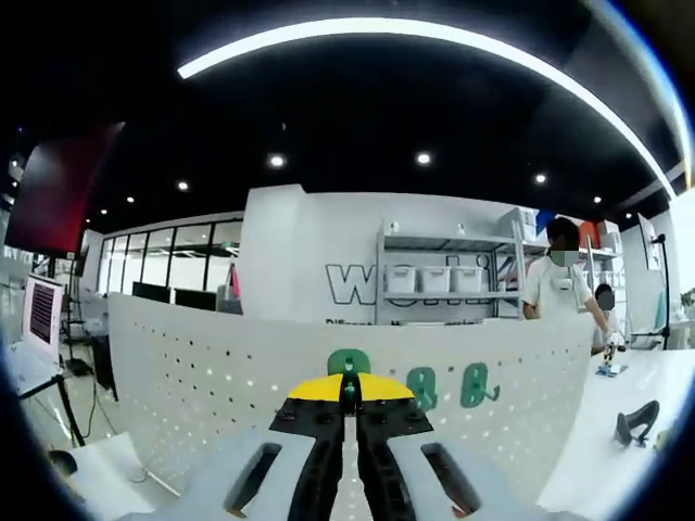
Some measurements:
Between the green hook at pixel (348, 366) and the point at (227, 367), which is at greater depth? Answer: The point at (227, 367).
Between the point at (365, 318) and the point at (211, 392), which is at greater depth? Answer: The point at (365, 318).
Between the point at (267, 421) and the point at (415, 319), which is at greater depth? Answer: The point at (415, 319).
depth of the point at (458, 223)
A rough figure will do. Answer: 2.6 m.
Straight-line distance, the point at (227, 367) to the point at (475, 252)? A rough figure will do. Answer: 2.9 m.
